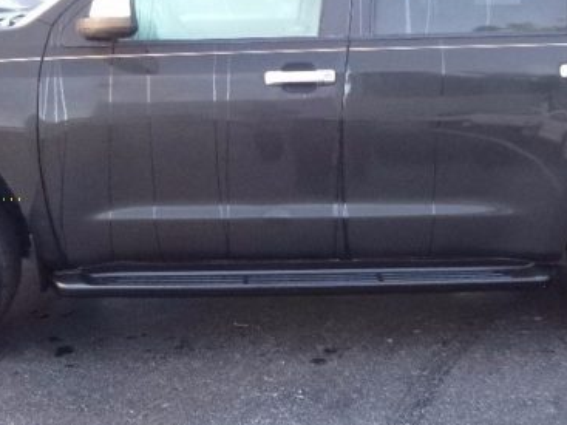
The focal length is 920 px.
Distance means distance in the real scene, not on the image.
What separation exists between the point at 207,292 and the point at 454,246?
1.03 meters

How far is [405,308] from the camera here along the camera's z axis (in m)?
4.51

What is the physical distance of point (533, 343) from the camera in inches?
161

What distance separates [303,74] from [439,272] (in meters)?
1.01

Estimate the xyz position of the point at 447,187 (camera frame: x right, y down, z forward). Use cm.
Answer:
(67, -10, 373)

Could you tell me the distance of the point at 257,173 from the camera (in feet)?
12.1

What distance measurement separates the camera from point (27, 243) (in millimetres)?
3949

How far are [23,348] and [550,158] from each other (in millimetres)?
2381

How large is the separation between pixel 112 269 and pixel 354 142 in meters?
1.13

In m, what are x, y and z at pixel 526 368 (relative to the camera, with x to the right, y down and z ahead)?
(1.00, 0.64, 3.83)

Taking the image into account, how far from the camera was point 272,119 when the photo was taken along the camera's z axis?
3.64 metres

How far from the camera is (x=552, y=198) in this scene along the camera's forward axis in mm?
3742

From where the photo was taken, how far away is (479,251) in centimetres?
383

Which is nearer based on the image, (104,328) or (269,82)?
(269,82)

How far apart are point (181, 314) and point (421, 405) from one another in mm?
1381

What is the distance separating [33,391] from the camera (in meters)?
3.67

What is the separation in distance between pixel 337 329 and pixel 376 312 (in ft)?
0.95

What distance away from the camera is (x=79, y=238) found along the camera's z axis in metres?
3.78

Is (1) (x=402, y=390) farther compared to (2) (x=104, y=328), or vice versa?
(2) (x=104, y=328)

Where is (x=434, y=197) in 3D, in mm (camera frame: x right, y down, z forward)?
(619, -65, 3741)
